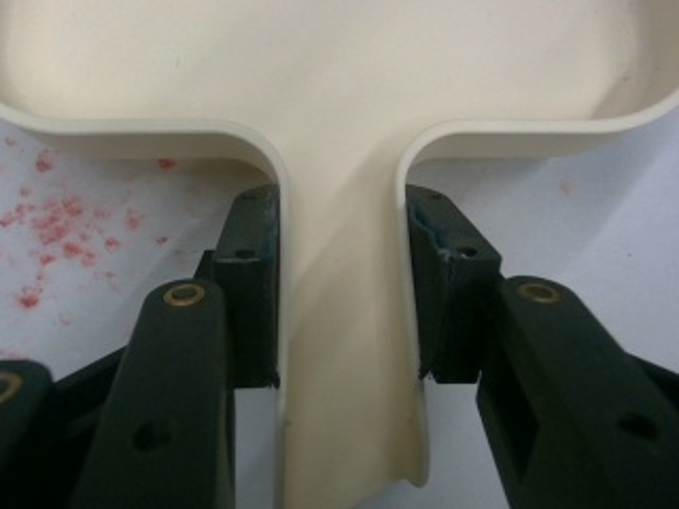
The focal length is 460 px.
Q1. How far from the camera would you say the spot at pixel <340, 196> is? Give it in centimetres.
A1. 11.1 cm

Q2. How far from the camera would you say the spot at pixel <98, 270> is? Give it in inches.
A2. 4.6 in

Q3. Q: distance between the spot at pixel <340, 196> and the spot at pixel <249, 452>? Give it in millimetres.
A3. 69 mm

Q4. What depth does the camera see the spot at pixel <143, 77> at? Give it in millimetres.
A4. 114 mm

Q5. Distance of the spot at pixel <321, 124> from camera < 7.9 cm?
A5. no

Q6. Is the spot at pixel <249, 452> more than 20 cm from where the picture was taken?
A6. no

